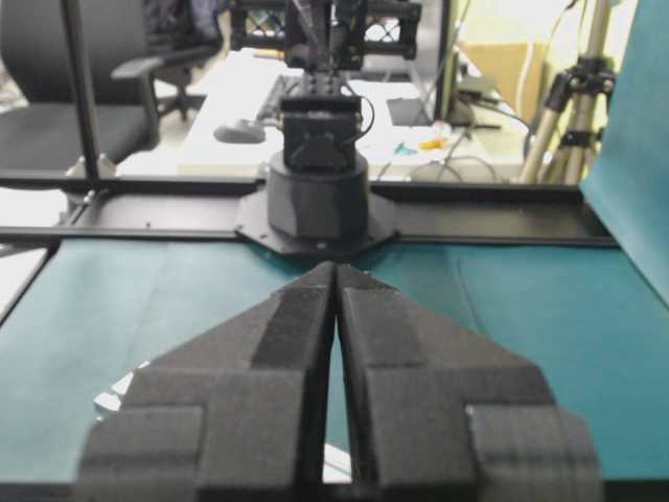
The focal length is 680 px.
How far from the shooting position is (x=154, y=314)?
0.683m

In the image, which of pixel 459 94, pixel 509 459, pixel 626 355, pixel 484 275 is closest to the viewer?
pixel 509 459

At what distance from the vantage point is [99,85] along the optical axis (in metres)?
2.206

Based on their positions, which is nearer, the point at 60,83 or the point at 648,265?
the point at 648,265

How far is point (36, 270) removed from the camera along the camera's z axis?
0.756m

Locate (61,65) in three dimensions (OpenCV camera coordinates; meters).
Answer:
(-0.863, -0.626, 2.174)

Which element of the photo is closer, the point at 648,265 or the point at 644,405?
the point at 644,405

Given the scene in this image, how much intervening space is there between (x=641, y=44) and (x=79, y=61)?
2.349 ft

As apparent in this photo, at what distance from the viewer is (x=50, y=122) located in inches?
81.70

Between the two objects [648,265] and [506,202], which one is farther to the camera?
[506,202]

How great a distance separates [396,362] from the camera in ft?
0.282

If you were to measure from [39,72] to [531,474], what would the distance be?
240.0cm

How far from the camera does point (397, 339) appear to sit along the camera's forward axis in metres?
0.096

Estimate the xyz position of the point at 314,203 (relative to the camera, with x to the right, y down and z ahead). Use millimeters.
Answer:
(-20, -68, 803)

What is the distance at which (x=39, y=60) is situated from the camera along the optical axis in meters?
2.159

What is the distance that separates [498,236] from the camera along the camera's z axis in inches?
33.04

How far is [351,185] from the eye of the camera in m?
0.806

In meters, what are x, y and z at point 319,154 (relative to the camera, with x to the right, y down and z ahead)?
(-0.013, -0.126, 0.806)

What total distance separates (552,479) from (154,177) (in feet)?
3.116

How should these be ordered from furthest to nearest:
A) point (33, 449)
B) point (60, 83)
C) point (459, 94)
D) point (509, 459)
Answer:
point (60, 83) > point (459, 94) > point (33, 449) > point (509, 459)

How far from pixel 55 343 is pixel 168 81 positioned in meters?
2.167

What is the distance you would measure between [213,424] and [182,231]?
0.790 metres

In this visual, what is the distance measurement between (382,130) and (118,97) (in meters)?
1.173
